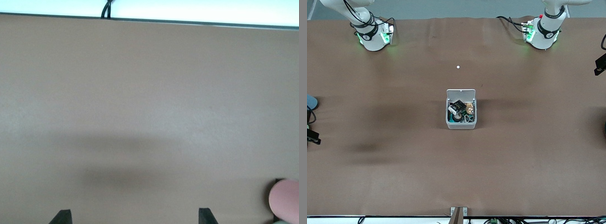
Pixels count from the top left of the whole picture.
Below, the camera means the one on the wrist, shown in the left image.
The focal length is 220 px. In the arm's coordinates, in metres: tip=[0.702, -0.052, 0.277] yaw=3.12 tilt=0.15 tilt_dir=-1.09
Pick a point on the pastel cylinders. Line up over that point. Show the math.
Pastel cylinders: at (298, 206)
Going straight down, the gripper lands at: (153, 166)
Gap right in the image ≈ 0.233 m
Gap up in the image ≈ -0.055 m
Image right, in the arm's axes = (cos(yaw), sin(yaw)) = (cos(3.12), sin(3.12)) = (-1.000, 0.022)
Image up, in the arm's axes = (-sin(yaw), cos(yaw)) = (-0.022, -1.000)
Move = gap right · image right + gap up · image up = 0.233 · (-1.000, 0.022) + (-0.055) · (-0.022, -1.000) = (-0.232, 0.060) m
Goal = tip + move = (0.702, -0.052) + (-0.232, 0.060) = (0.470, 0.008) m
Length of the move = √((-0.232)² + 0.060²) = 0.240 m
Lined up already (within 0.02 m)? 0.240 ≥ 0.02, so no
